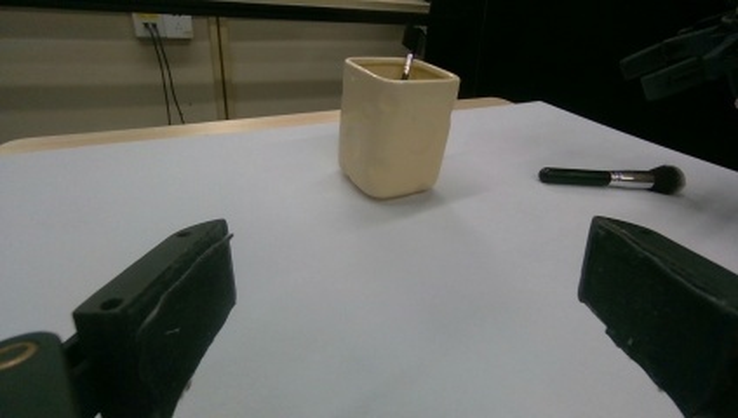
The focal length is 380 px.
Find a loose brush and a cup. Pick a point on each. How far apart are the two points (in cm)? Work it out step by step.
Loose brush: pixel (610, 178), depth ≈ 41.3 cm
Cup: pixel (397, 126), depth ≈ 30.2 cm
Difference across the image ≈ 24.5 cm
Depth difference = 41.3 - 30.2 = 11.1 cm
Distance = √(difference across the image² + depth difference²) = √(24.5² + 11.1²) = 26.9 cm
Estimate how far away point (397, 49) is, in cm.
179.3
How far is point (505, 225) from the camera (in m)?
0.332
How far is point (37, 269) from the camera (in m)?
0.233
